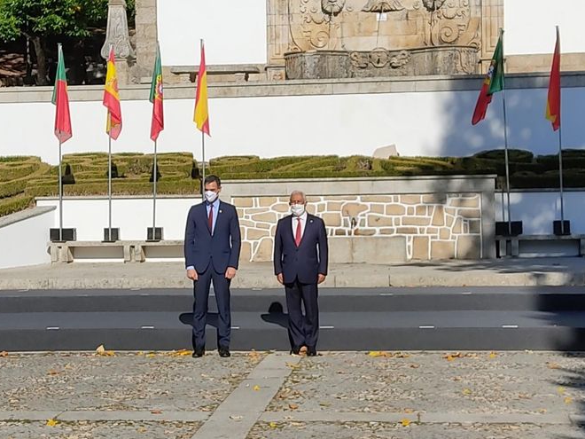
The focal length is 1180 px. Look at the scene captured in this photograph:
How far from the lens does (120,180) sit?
858 inches

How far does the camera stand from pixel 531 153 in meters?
23.6

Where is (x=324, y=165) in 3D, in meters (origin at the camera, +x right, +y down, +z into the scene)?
(0.63, -1.05, 22.89)

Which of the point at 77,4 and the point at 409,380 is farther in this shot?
the point at 77,4

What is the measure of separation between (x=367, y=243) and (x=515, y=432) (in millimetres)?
10086

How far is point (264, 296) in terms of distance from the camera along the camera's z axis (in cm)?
1378

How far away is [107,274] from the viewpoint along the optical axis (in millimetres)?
16670

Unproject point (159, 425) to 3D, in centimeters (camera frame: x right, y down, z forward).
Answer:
(-98, 150, 862)

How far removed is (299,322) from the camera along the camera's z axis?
11570 mm

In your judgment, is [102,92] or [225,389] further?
[102,92]

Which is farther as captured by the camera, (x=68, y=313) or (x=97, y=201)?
(x=97, y=201)

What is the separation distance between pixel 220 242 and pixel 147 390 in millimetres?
2056

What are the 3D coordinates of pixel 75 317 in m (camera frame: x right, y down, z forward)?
(-2.53, 1.14, 13.76)

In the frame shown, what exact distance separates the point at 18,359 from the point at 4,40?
27439 mm

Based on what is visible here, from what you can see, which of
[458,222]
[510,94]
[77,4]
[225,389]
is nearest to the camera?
[225,389]

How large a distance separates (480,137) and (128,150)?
759cm

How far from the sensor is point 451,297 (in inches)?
530

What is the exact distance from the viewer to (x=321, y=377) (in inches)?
411

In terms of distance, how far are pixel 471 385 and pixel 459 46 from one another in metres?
18.9

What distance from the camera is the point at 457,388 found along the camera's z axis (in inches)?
386

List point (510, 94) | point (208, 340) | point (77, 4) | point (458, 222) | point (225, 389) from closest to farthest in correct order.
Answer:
point (225, 389) → point (208, 340) → point (458, 222) → point (510, 94) → point (77, 4)

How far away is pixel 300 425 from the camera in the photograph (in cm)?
852

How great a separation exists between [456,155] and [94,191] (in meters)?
8.13
